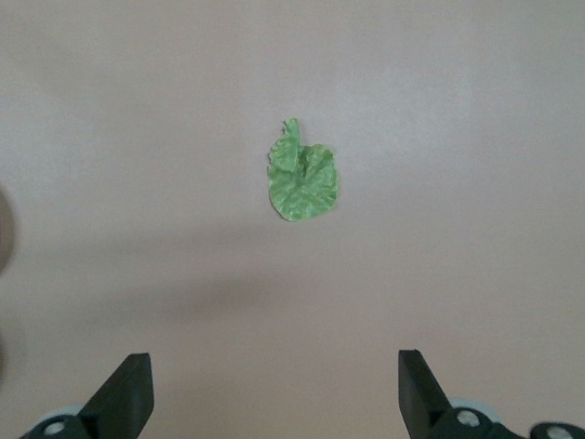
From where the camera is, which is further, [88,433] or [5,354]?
[5,354]

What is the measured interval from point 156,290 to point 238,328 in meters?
0.138

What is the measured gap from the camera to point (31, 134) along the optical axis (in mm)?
618

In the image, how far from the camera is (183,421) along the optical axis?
672 millimetres

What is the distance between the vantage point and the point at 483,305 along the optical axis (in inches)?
25.22

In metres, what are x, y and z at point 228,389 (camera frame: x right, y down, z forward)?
(-0.099, 0.266, 0.664)

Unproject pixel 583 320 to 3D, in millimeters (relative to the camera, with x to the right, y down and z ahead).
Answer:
(455, 158, 641)

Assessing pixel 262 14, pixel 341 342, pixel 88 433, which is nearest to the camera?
pixel 88 433

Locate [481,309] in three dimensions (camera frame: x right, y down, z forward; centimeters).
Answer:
(29.3, 14.0, 64.2)

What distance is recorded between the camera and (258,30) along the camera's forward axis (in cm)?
59.3

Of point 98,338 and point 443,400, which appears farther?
point 98,338

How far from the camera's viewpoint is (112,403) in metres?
0.122

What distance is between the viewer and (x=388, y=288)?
63.9 centimetres

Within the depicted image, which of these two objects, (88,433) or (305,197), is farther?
(305,197)

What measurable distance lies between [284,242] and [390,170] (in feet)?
0.628

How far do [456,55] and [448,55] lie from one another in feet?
0.042

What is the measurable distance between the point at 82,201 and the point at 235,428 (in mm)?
424

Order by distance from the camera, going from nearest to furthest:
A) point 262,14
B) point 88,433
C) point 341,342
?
point 88,433, point 262,14, point 341,342

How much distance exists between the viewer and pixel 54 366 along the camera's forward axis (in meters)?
0.664

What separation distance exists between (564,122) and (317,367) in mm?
526

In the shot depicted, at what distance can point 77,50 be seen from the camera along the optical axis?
1.973 feet

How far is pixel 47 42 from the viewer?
23.66 inches

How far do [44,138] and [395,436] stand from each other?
2.315ft
